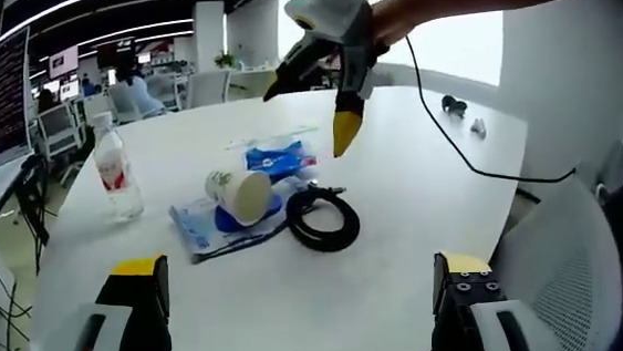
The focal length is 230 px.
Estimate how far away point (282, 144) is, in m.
0.602
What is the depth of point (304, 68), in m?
0.306
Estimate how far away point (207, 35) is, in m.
5.040
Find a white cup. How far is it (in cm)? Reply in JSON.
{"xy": [240, 191], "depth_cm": 29.0}
